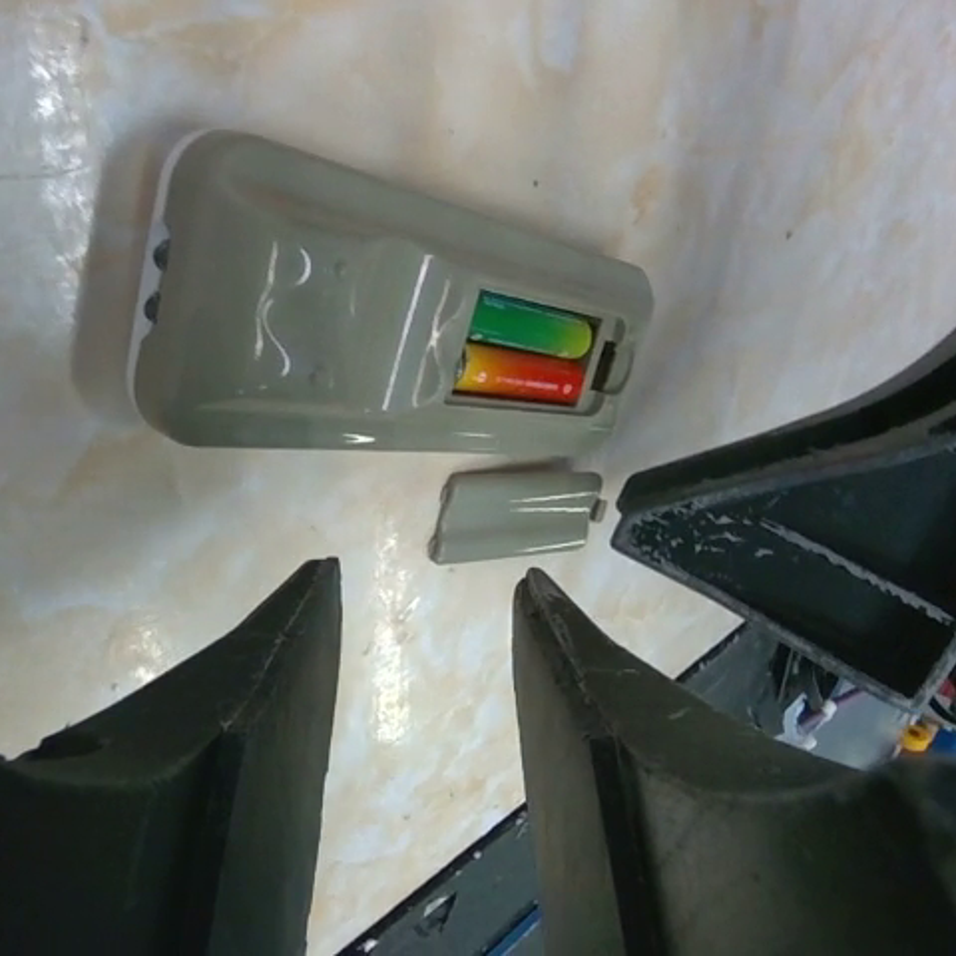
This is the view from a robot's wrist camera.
How far do the fingertips need to slide left or right to match up with the green battery near [514, 323]?
=> right by 19 millimeters
Relative to the gripper, is the red-orange battery near [502, 373] on the left?
=> no
How far forward must the end effector still travel before its fingertips draw even with the red-orange battery near [502, 373]?
=> approximately 51 millimeters
With 20 millimeters more along my pointing direction, would I still be short of the green battery near [514, 323]?
=> yes
